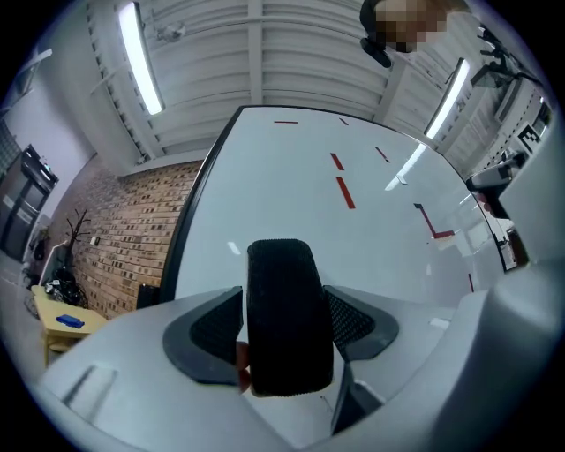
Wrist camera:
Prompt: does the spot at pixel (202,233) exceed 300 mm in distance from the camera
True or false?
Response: false

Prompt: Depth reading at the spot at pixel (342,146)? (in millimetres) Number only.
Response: 256

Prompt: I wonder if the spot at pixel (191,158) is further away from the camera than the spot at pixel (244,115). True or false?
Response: true

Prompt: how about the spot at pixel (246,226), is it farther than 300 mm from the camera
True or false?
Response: false

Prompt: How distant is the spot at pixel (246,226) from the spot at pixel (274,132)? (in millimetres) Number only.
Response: 242

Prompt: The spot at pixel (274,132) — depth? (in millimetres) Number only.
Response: 265

